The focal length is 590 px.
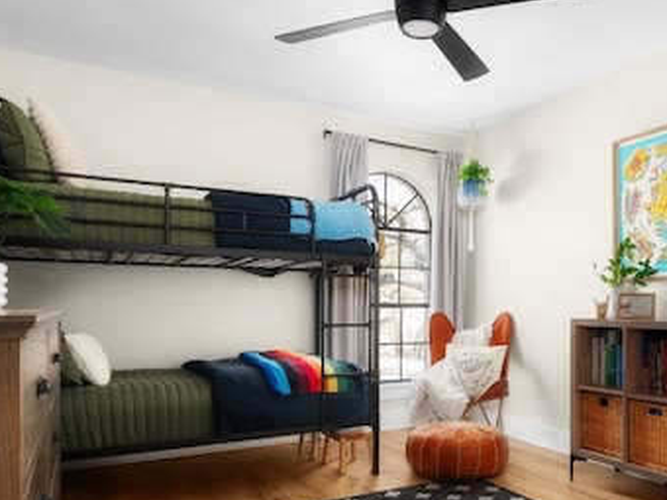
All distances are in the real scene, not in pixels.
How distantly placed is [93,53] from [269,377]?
228 centimetres

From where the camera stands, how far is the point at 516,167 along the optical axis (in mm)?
4643

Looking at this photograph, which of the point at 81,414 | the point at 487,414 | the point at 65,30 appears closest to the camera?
the point at 81,414

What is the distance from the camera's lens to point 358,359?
178 inches

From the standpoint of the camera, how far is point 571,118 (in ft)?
13.4

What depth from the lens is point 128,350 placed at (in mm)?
4140

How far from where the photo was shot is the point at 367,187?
13.6 feet

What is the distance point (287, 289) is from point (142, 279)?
0.97 m

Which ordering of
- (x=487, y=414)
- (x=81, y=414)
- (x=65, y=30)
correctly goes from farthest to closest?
(x=487, y=414) > (x=65, y=30) > (x=81, y=414)

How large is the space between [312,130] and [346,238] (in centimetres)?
137

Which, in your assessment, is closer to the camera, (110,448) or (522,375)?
(110,448)

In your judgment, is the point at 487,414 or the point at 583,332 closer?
the point at 583,332

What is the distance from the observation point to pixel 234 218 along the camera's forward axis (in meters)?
3.54

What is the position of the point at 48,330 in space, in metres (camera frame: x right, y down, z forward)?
(-0.81, 0.25, 1.92)

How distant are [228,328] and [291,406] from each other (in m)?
1.15

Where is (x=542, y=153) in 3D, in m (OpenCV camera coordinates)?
(1.59, -0.73, 4.37)

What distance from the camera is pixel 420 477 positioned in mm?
3404

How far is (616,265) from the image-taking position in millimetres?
3213

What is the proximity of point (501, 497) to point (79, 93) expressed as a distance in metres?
3.57

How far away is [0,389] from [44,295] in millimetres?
3188

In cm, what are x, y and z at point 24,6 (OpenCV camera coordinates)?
(-154, -123, 356)

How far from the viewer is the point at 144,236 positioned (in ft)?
11.0

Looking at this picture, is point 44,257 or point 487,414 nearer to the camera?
point 44,257
